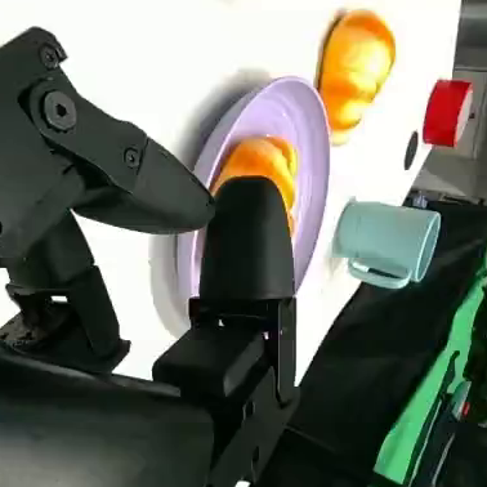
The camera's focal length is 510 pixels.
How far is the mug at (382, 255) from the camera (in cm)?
55.3
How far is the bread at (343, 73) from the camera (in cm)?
42.6
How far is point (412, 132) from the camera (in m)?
0.71
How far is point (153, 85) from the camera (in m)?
0.26
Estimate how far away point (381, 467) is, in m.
0.86
